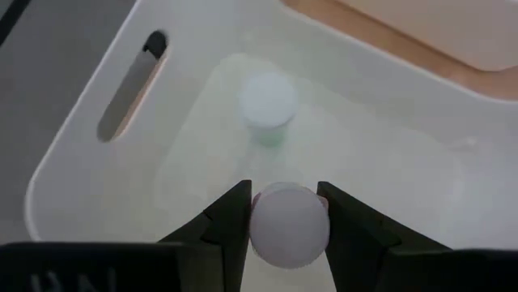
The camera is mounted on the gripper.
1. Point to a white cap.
column 289, row 225
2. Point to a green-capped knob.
The camera can't see the green-capped knob from here.
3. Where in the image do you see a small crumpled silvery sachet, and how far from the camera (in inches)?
I can't tell, because I don't see any small crumpled silvery sachet.
